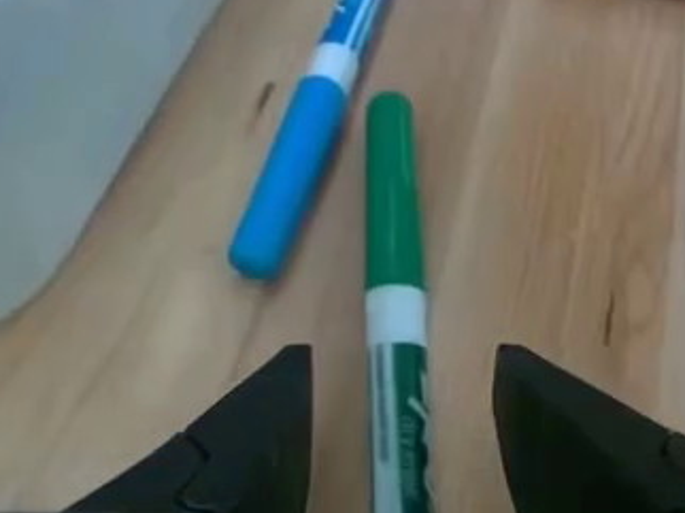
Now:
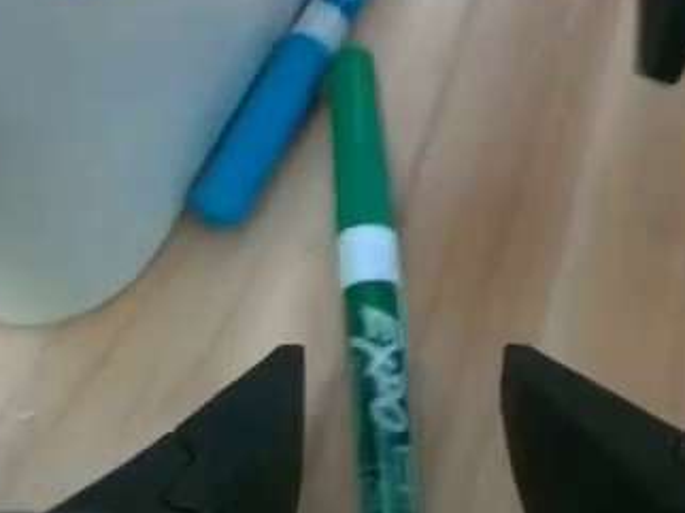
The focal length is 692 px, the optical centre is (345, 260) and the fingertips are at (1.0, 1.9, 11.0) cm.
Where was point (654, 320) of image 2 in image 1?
[535, 300]
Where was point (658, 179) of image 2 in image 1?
[539, 171]
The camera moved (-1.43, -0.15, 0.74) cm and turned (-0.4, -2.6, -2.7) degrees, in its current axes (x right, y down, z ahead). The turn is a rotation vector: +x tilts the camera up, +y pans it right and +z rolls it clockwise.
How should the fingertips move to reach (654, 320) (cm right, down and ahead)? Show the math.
Same point in image 1: (535, 300)
Lens distortion: small
Corrected for the turn = (535, 300) rotated by (0.4, 2.6, 2.7) degrees = (567, 305)
Parallax in x = 567 - 654 = -87 px
Pixels from centre = 567 - 345 = 222 px
Depth = (focal length * move right - pixels from centre * move ahead) / parallax = (692 * (-1.43) - 222 * 0.74) / (-87) = (-989.56 - 164.28) / (-87) = -1153.84 / (-87) = 13.3 cm
Right of the camera = (x - centre x) * depth / focal length = (654 - 345) * 13.3 / 692 = 5.9 cm
Down from the camera = (y - centre y) * depth / focal length = (320 - 260) * 13.3 / 692 = 1.2 cm
Offset = (right, down, depth) - fingertips = (5.9, 1.2, 13.3) - (1.0, 1.9, 11.0) = (4.9, -0.7, 2.3) cm
Is that point where the fingertips would close? no
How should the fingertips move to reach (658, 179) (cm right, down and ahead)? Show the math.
Same point in image 1: (539, 171)
Lens distortion: small
Corrected for the turn = (539, 171) rotated by (0.4, 2.6, 2.7) degrees = (578, 175)
Parallax in x = 578 - 658 = -80 px
Pixels from centre = 578 - 345 = 233 px
Depth = (focal length * move right - pixels from centre * move ahead) / parallax = (692 * (-1.43) - 233 * 0.74) / (-80) = (-989.56 - 172.42) / (-80) = -1161.98 / (-80) = 14.5 cm
Right of the camera = (x - centre x) * depth / focal length = (658 - 345) * 14.5 / 692 = 6.6 cm
Down from the camera = (y - centre y) * depth / focal length = (179 - 260) * 14.5 / 692 = -1.7 cm
Offset = (right, down, depth) - fingertips = (6.6, -1.7, 14.5) - (1.0, 1.9, 11.0) = (5.6, -3.6, 3.5) cm
Is that point where the fingertips would close? no
